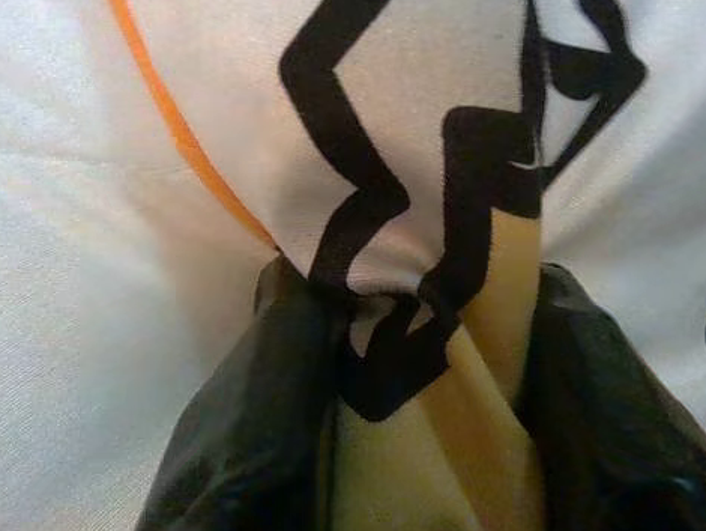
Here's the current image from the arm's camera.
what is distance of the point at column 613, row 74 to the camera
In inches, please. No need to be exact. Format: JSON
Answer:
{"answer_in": 3}
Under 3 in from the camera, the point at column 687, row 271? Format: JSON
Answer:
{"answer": false}
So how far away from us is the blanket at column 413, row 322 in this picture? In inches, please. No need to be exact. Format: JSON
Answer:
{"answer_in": 3}
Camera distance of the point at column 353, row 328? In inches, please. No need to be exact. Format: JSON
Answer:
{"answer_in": 3}
